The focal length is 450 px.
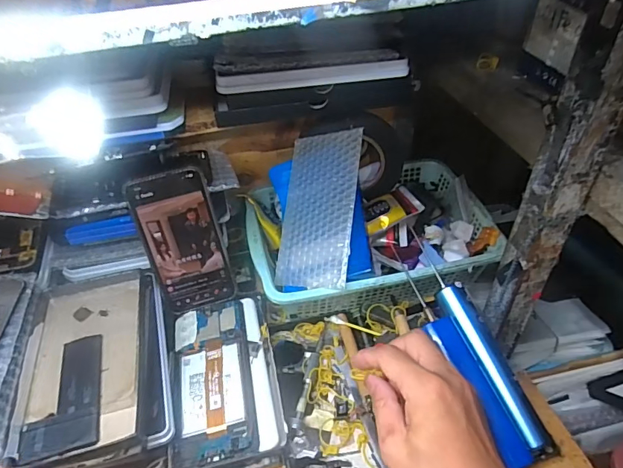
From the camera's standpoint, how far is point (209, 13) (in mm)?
185

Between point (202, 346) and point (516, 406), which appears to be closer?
point (516, 406)

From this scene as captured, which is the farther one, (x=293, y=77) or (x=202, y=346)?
(x=202, y=346)

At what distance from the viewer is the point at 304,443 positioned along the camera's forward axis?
403mm

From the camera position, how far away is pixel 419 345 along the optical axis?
14.07 inches

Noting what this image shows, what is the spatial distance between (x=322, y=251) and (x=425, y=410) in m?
0.19

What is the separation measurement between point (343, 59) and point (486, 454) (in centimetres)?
33.5

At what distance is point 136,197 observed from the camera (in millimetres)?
426

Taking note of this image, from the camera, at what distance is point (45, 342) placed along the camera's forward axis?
1.341 feet

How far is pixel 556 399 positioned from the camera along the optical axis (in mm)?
514

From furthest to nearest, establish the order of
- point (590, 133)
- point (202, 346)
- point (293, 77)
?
point (202, 346) > point (293, 77) > point (590, 133)

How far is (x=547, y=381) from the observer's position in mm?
530

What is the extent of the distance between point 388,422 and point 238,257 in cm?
28.8

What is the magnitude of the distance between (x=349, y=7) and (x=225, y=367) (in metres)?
0.34

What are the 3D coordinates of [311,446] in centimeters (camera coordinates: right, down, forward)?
(0.0, 19.0, 40.1)

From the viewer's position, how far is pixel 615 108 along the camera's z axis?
0.28m

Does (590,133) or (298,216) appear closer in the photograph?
(590,133)

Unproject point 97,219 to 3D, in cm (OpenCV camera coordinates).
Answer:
(-21.1, -1.4, 44.1)

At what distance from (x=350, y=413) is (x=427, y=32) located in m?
0.41

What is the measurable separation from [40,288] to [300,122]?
12.84 inches

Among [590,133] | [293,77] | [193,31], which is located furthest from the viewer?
[293,77]

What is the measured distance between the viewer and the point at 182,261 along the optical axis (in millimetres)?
460

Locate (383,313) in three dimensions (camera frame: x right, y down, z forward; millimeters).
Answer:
(77, 85, 481)
